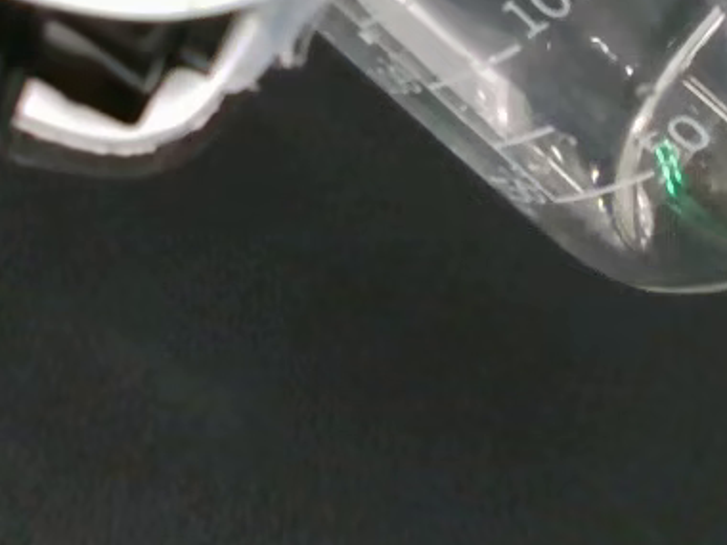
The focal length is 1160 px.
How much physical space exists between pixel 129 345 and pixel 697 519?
12.3 centimetres

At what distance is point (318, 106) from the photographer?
244 millimetres

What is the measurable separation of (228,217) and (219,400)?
38mm

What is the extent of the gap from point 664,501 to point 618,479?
0.011 metres

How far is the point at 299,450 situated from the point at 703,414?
0.281ft

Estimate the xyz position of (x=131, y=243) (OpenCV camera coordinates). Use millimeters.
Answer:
(-48, -6, 237)

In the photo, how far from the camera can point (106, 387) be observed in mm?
235

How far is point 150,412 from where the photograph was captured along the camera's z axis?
0.776ft

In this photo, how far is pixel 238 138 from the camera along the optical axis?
0.241 m

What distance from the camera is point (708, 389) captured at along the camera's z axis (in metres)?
0.255

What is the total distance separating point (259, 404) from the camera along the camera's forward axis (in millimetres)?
240

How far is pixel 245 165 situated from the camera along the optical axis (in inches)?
9.50

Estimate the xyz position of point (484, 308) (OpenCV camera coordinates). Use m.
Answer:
(0.025, 0.008, 0.248)

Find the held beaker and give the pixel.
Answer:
(630, 35)

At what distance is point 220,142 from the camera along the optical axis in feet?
0.790
